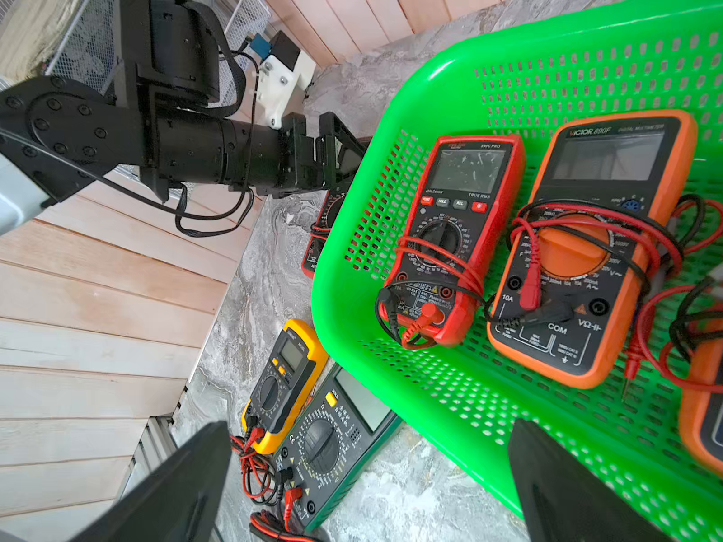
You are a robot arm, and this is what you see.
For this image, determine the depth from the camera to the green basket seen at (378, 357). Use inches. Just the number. 8.8
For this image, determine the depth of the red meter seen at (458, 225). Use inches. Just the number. 9.6
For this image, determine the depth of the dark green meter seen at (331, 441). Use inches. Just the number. 11.7
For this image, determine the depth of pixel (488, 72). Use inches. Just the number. 9.7
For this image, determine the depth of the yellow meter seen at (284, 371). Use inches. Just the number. 14.4
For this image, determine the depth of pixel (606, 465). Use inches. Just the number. 6.8
